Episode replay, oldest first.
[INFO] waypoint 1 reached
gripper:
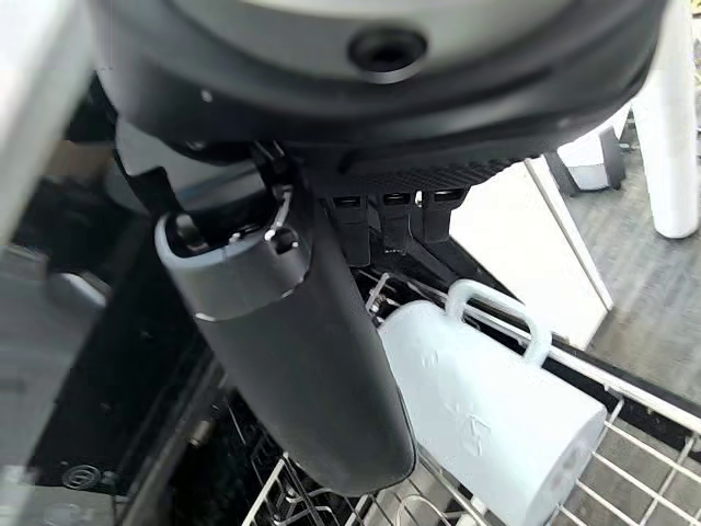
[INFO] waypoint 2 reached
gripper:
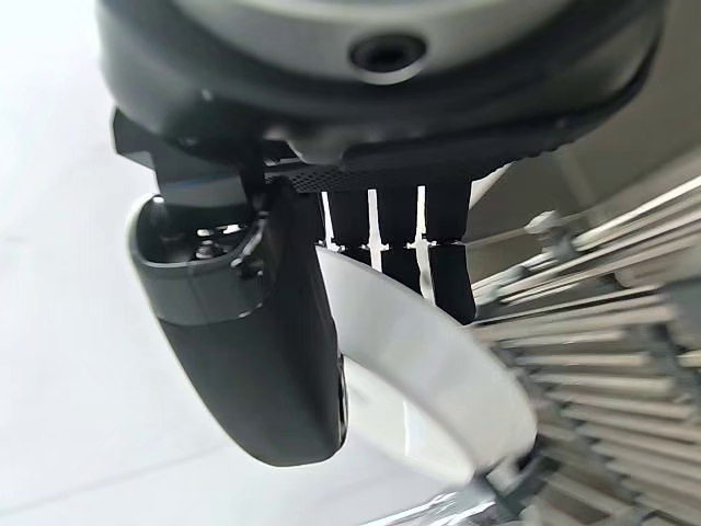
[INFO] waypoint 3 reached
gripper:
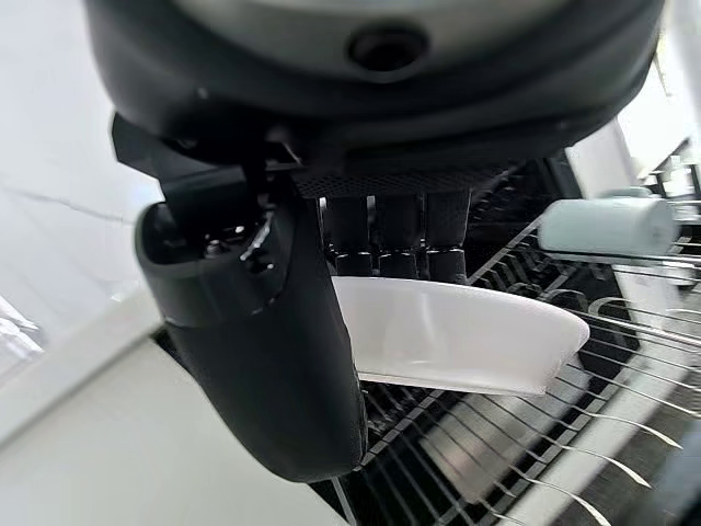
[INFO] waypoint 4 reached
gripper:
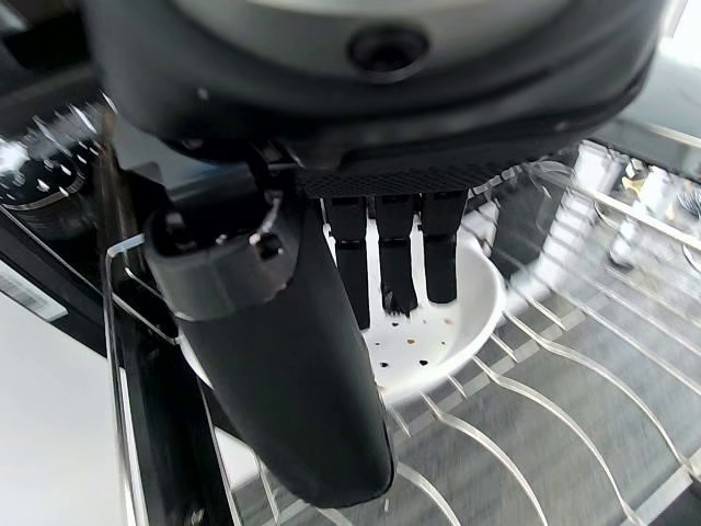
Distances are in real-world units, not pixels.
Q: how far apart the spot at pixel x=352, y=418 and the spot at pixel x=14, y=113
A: 17.9 centimetres
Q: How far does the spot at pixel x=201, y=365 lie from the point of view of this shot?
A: 6.5 centimetres
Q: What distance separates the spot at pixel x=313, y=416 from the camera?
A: 7.2 centimetres
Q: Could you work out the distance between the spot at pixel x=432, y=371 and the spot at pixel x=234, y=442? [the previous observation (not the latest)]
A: 33.2 centimetres
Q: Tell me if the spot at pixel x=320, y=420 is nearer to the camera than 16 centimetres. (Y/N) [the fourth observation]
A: Y
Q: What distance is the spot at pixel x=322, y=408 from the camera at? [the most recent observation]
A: 7.2 centimetres
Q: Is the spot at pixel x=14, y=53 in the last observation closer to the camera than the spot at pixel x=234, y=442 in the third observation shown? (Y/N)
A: Y
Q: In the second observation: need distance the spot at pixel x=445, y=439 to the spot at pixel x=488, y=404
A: 1.9 centimetres
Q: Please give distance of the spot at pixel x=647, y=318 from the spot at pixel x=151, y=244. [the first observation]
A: 69.5 centimetres
